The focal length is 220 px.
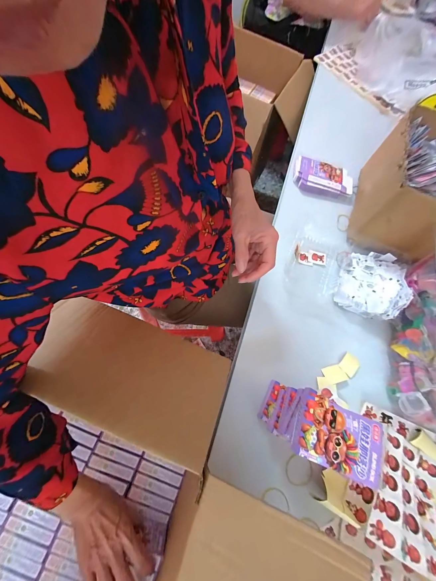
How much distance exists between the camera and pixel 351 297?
17.68 inches

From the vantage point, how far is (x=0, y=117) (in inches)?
4.70

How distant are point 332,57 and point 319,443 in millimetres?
1148

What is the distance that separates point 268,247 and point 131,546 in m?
0.485

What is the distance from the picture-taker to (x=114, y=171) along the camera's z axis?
188 mm

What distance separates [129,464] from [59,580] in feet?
0.623

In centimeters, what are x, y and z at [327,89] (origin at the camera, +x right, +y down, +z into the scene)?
(39.5, -72.5, 78.9)

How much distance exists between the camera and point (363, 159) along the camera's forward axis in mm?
741

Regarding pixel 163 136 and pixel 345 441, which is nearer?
pixel 163 136

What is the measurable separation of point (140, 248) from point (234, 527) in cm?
32.6

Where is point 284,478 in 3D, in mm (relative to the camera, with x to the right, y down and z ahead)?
(105, 297, 344)

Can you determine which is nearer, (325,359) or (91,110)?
(91,110)

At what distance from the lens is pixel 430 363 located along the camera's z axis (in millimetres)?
378

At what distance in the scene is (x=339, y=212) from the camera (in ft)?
1.760

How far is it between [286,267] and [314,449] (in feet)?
1.048

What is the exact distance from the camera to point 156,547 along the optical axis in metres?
0.358

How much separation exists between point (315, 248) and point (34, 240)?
1.623 ft

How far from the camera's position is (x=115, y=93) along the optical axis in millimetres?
159

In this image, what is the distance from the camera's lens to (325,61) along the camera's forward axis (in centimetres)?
76.9

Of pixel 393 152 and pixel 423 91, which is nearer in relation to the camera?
pixel 393 152

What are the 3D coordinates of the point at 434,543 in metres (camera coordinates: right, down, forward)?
(0.309, 0.360, 0.312)

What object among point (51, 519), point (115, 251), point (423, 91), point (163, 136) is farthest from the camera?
point (423, 91)

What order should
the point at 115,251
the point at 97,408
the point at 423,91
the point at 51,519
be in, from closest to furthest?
the point at 115,251 → the point at 97,408 → the point at 51,519 → the point at 423,91
